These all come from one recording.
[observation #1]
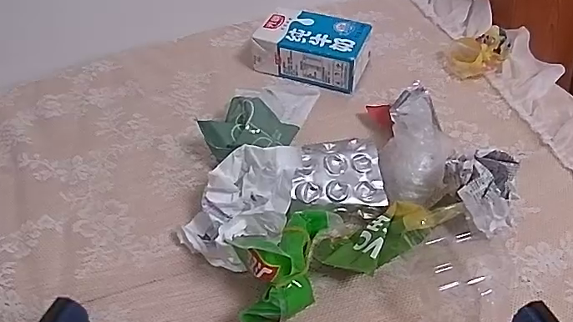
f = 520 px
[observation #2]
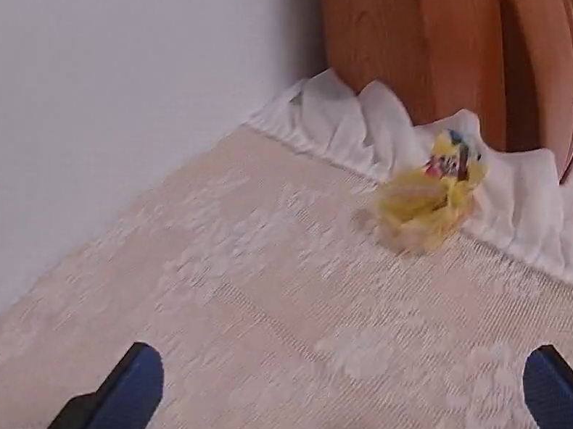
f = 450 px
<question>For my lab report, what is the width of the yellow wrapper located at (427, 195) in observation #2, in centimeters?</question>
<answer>4.1 cm</answer>
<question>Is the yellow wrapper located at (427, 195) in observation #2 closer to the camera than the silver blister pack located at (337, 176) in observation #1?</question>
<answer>yes</answer>
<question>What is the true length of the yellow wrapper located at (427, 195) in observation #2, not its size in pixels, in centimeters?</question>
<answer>7.3 cm</answer>
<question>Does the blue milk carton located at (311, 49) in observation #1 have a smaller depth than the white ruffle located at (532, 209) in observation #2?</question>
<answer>no</answer>
